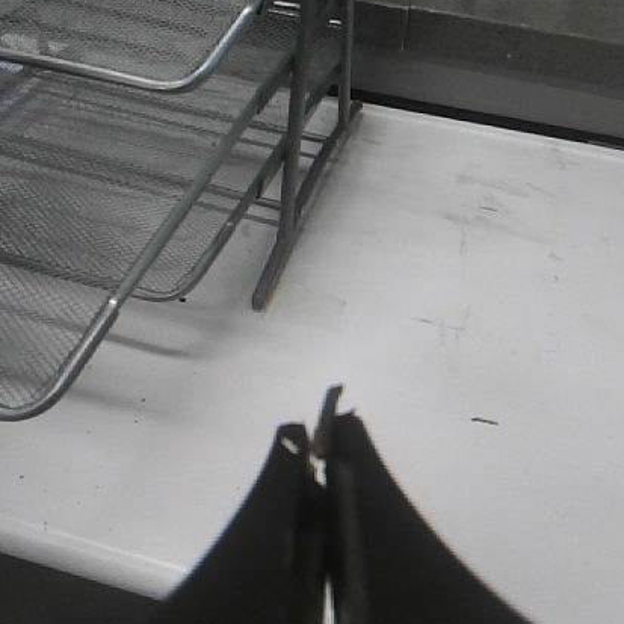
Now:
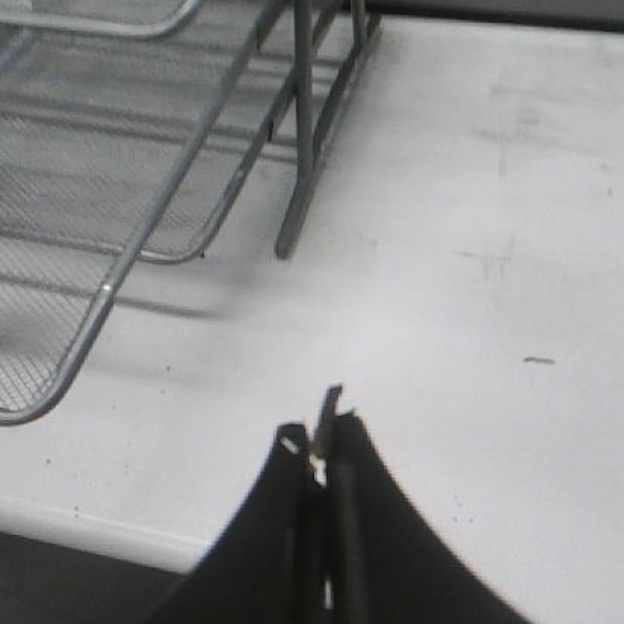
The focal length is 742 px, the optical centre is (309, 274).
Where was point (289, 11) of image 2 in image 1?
[284, 87]
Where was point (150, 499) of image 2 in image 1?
[117, 519]
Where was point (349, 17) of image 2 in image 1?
[335, 99]
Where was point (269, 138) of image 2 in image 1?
[257, 197]
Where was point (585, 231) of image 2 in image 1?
[533, 310]
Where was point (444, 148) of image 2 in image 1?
[412, 225]
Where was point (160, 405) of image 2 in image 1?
[134, 433]
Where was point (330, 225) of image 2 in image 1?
[303, 283]
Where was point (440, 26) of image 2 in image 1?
[415, 116]
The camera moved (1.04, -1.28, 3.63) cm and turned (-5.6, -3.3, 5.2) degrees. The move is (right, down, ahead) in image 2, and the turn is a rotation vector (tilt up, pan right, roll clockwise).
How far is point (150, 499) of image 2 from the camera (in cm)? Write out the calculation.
Match in image 1: (117, 519)
Lens distortion: small
Corrected for the turn = (117, 519) rotated by (5.6, 3.3, -5.2) degrees = (185, 452)
Parallax in y = 452 − 499 = -47 px
Pixels from centre = 452 − 274 = 178 px
Depth = (focal length × move down − pixels from centre × move ahead) ÷ parallax = (742 × (-1.28) − 178 × 3.63) ÷ (-47) = (-949.76 − 646.14) ÷ (-47) = -1595.9 ÷ (-47) = 34.0 cm
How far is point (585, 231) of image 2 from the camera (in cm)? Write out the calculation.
Match in image 1: (533, 310)
Lens distortion: small
Corrected for the turn = (533, 310) rotated by (5.6, 3.3, -5.2) degrees = (580, 215)
Parallax in y = 215 − 231 = -16 px
Pixels from centre = 215 − 274 = -59 px
Depth = (focal length × move down − pixels from centre × move ahead) ÷ parallax = (742 × (-1.28) − (-59) × 3.63) ÷ (-16) = (-949.76 − (-214.17)) ÷ (-16) = -735.59 ÷ (-16) = 46.0 cm
